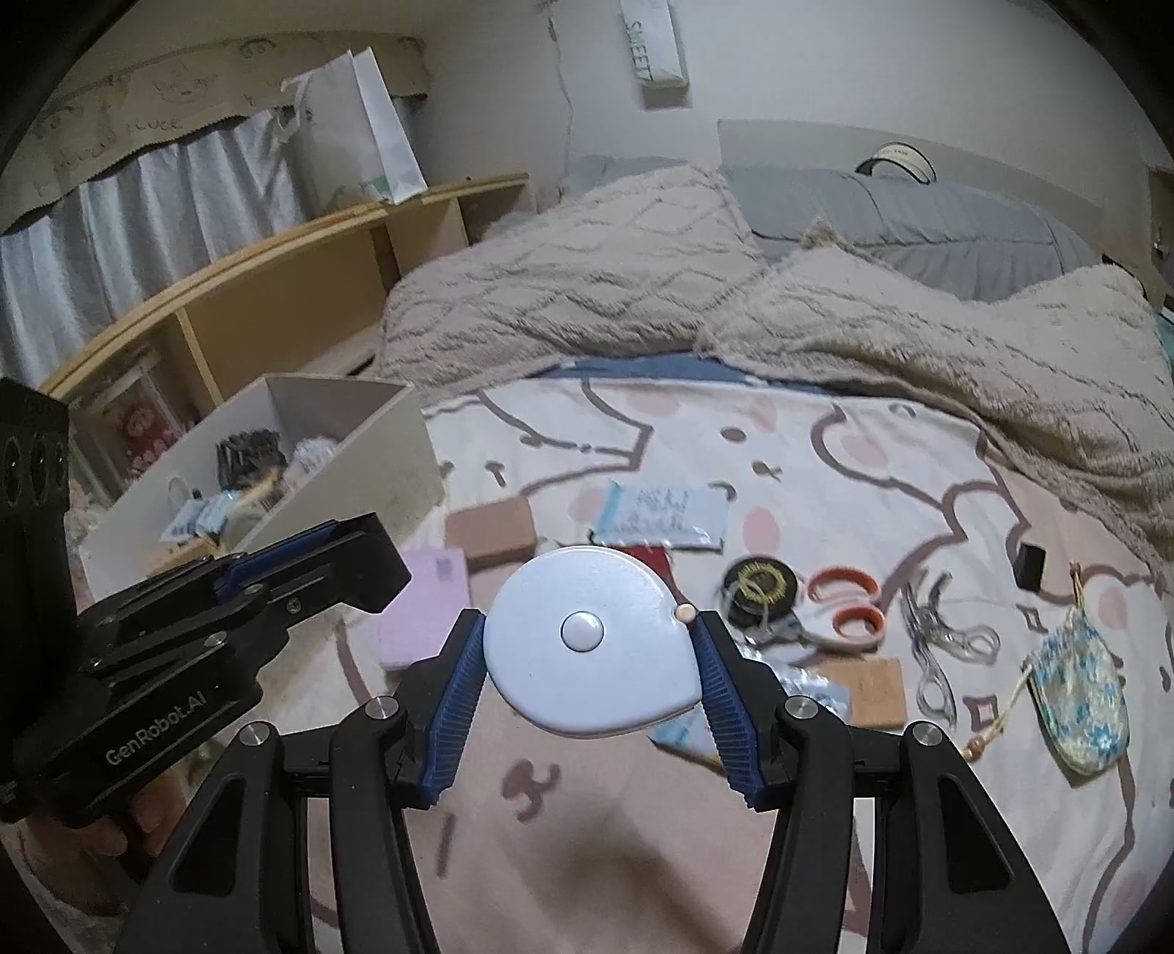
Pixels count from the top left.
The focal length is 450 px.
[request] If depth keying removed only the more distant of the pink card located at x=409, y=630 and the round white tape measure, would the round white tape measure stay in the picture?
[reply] Yes
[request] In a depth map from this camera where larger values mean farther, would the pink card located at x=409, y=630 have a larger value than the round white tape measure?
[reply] Yes
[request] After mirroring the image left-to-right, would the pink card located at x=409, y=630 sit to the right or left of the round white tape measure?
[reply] Right
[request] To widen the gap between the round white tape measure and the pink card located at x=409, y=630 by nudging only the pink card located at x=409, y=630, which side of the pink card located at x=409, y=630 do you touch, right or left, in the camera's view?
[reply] Right
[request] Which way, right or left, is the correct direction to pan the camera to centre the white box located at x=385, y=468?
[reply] Left
